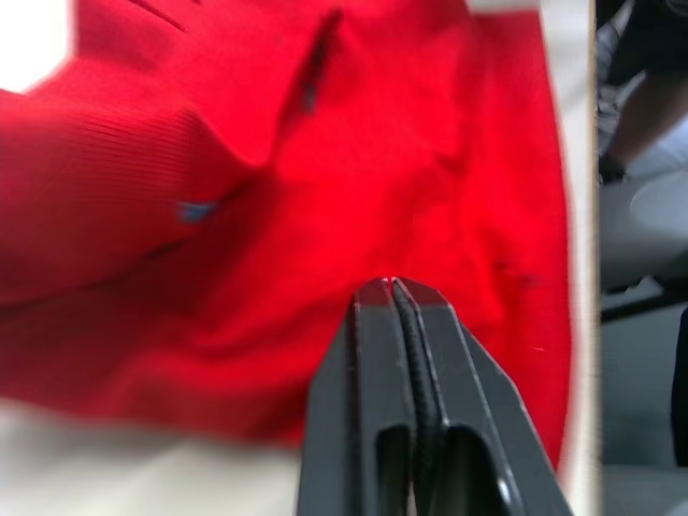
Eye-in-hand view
[INFO] the spot at pixel (481, 111) depth (from camera): 0.167 meters
[INFO] far object the spot at pixel (440, 450) vs the spot at pixel (300, 326): the spot at pixel (300, 326)
[INFO] camera-to-spot at pixel (146, 457) distance: 0.096 meters
[INFO] the spot at pixel (317, 177) camera depth: 0.125 meters
[INFO] foreground pick, the spot at pixel (327, 438) vs the spot at pixel (443, 105): the spot at pixel (327, 438)
[INFO] point-to-point distance the spot at pixel (317, 177)–the spot at pixel (440, 450): 0.086 meters
